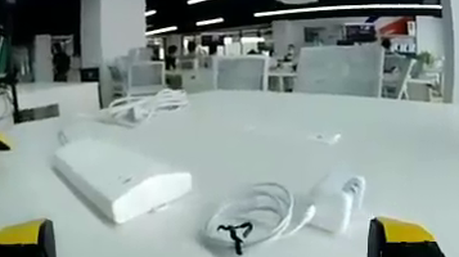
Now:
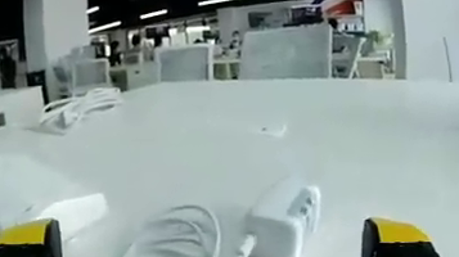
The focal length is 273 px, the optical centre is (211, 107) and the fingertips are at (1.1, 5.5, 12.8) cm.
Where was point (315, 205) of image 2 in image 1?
[360, 188]
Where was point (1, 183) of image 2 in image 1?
[89, 159]
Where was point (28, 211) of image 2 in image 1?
[127, 182]
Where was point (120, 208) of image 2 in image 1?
[203, 185]
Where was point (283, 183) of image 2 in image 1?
[337, 173]
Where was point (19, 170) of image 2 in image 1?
[105, 150]
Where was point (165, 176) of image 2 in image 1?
[238, 166]
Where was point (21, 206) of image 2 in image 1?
[117, 178]
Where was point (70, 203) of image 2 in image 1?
[161, 179]
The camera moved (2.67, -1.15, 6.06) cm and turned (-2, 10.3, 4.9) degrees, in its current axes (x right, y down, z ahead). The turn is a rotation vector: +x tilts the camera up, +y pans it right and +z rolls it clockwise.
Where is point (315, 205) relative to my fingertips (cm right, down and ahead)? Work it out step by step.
Same point in image 1: (360, 188)
Lens distortion: large, but it has little effect on this depth
Corrected for the turn = (360, 188) rotated by (2, -10.3, -4.9) degrees = (306, 162)
Disparity in y = 162 − 205 = -43 px
Pixels from centre = 162 − 107 = 55 px
Depth = (focal length × move down − pixels from centre × move ahead) ÷ disparity = (273 × (-1.15) − 55 × 6.06) ÷ (-43) = (-313.95 − 333.3) ÷ (-43) = -647.25 ÷ (-43) = 15.1 cm
Right of the camera ≈ 6.3 cm
Down from the camera ≈ 5.9 cm
Offset = (right, down, depth) − fingertips = (6.3, 5.9, 15.1) − (1.1, 5.5, 12.8) = (5.2, 0.4, 2.3) cm
Between the fingers? no
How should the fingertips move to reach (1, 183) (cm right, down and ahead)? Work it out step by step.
Same point in image 1: (89, 159)
Lens distortion: too large to triangulate
Depth by eye ≈ 21.6 cm
Right of the camera ≈ -22.0 cm
Down from the camera ≈ 7.9 cm
Offset = (right, down, depth) − fingertips = (-22.0, 7.9, 21.6) − (1.1, 5.5, 12.8) = (-23.1, 2.4, 8.8) cm
Between the fingers? no
